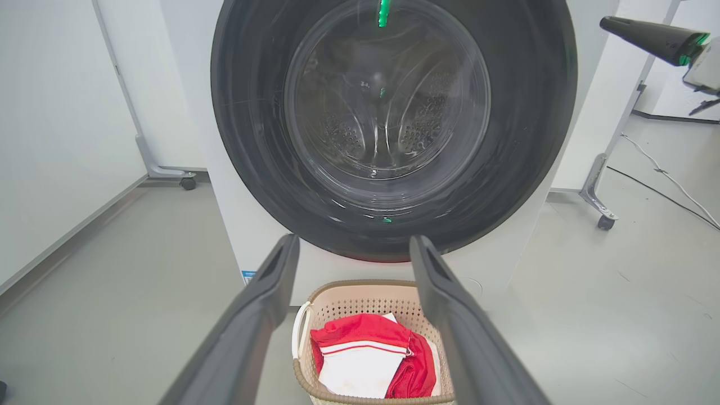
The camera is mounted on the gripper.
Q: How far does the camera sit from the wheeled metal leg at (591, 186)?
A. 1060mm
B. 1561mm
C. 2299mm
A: A. 1060mm
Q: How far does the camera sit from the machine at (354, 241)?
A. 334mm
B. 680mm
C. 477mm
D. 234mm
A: C. 477mm
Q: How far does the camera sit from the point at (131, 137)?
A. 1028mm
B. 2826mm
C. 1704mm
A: A. 1028mm
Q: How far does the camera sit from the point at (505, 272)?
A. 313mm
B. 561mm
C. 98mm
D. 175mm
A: B. 561mm
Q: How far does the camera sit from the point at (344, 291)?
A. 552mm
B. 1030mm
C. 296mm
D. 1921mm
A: A. 552mm
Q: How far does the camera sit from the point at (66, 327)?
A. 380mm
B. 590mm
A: B. 590mm
